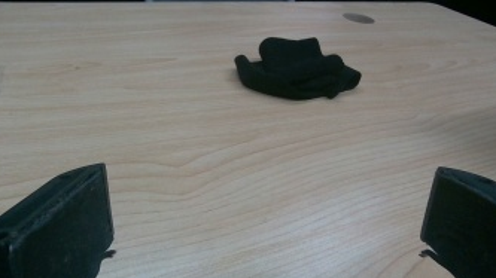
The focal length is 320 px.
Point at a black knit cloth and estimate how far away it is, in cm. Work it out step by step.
Position in the image: (295, 73)
Endpoints: (237, 68), (352, 68)
Apparent span = 352 - 237 = 115 px
True span: about 11.2 cm
Distance from the camera = focal length * true span / apparent span = 320 * 11.2 / 115 = 31.2 cm
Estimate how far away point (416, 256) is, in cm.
17.5
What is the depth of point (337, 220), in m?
0.189
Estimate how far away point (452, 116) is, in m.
0.296
